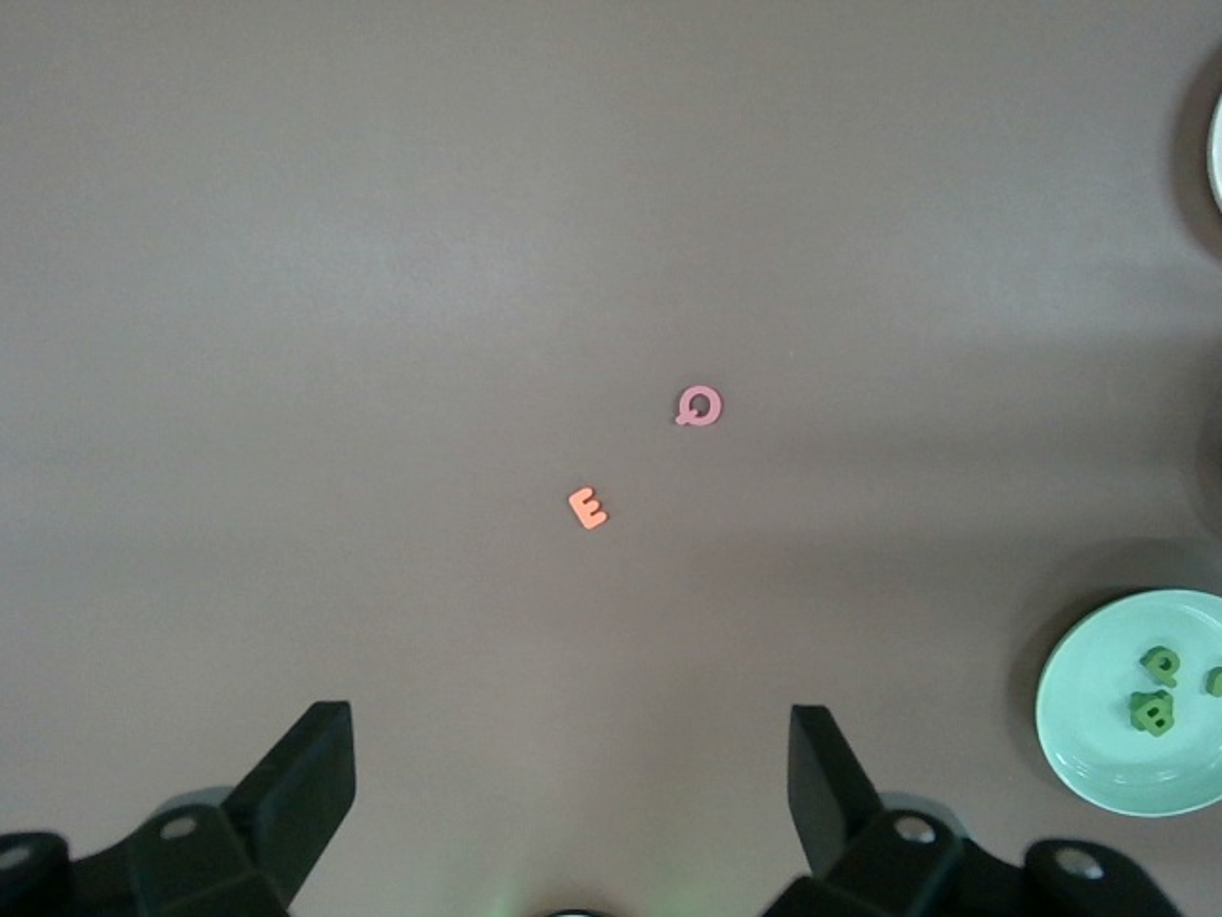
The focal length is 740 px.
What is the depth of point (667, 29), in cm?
55.4
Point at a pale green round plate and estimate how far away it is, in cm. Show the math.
Pixel: (1121, 768)
Opposite edges: (1128, 598), (1128, 812)
Span in pixels = 812 - 598 = 214 px
Actual span ≈ 18.6 cm
Distance from the camera = focal length × actual span / span in pixels = 740 × 18.6 / 214 = 64.3 cm
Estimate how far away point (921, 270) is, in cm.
57.6
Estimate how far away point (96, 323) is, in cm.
61.3
